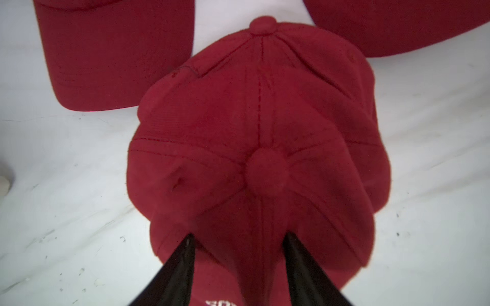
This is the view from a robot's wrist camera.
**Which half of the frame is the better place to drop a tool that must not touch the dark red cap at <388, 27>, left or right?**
left

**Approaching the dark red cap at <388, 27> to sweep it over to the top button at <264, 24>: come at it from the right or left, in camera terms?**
right

